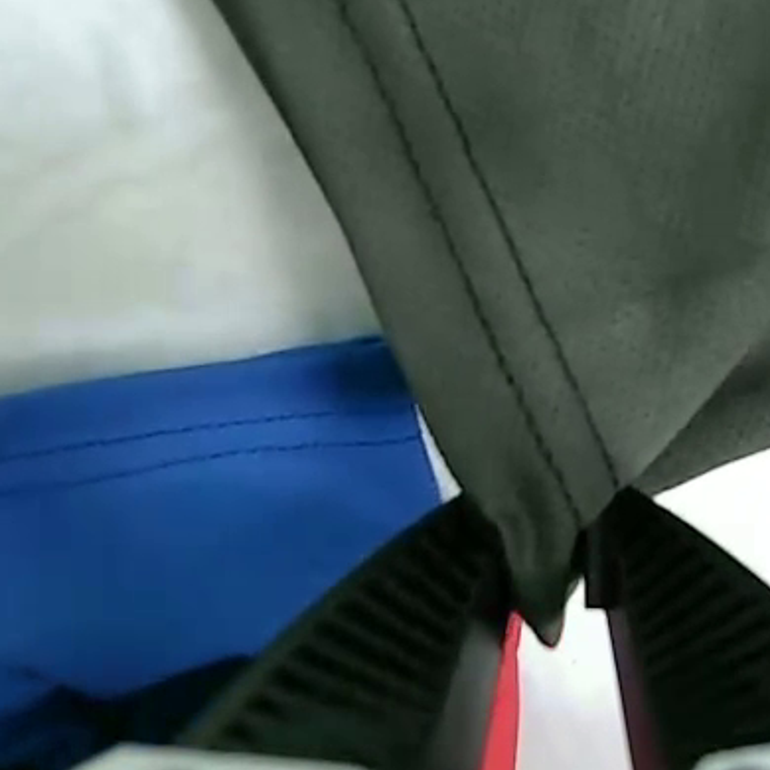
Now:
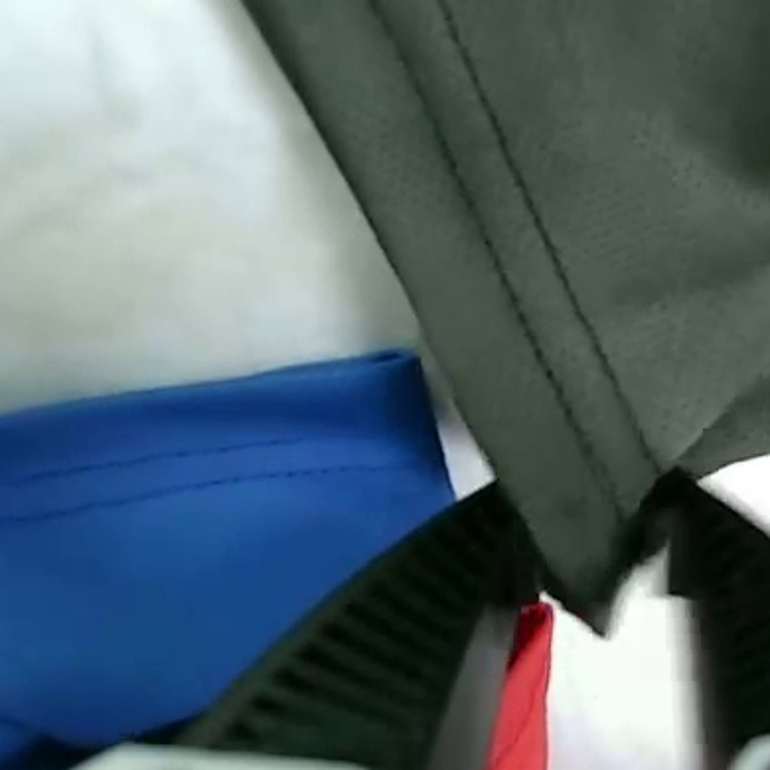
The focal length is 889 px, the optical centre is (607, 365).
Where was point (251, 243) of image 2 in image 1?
[240, 238]
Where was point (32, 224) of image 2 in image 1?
[42, 220]
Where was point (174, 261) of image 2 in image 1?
[171, 254]
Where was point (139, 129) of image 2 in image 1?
[138, 135]
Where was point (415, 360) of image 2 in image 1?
[391, 344]
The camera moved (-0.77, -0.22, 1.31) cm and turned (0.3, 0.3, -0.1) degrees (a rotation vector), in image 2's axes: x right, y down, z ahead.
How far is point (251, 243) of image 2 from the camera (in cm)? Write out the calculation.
Same point in image 1: (240, 238)
Lens distortion: small
Corrected for the turn = (240, 238) rotated by (-0.3, -0.3, 0.1) degrees = (235, 242)
Disparity in x = 235 - 251 = -16 px
Pixels from centre = 235 - 607 = -372 px
Depth = (focal length * move right - pixels from centre * move ahead) / disparity = (889 * (-0.77) - (-372) * 1.31) / (-16) = (-684.53 - (-487.32)) / (-16) = -197.21 / (-16) = 12.3 cm
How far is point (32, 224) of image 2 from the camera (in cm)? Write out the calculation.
Same point in image 1: (42, 220)
Lens distortion: small
Corrected for the turn = (42, 220) rotated by (-0.3, -0.3, 0.1) degrees = (36, 223)
Disparity in x = 36 - 32 = 4 px, too small to triangulate
Depth by eye ~ 12.3 cm
